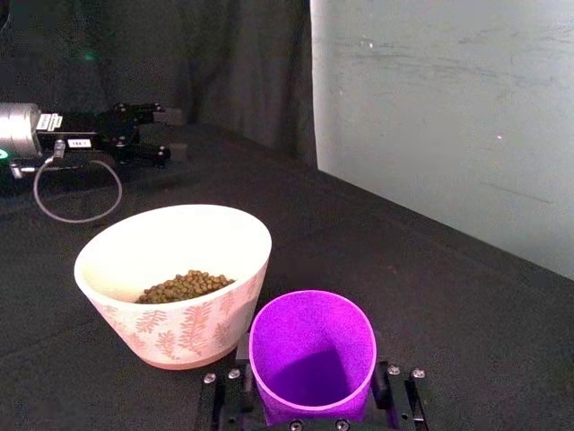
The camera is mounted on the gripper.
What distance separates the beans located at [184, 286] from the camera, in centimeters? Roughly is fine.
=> approximately 30 centimeters
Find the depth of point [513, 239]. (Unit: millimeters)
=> approximately 654 millimeters
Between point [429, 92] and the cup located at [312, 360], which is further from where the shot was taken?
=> point [429, 92]
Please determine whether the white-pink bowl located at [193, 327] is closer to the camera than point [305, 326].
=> no
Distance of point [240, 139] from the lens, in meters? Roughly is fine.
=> approximately 0.77 meters
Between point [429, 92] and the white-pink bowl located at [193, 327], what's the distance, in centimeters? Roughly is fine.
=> approximately 68 centimeters
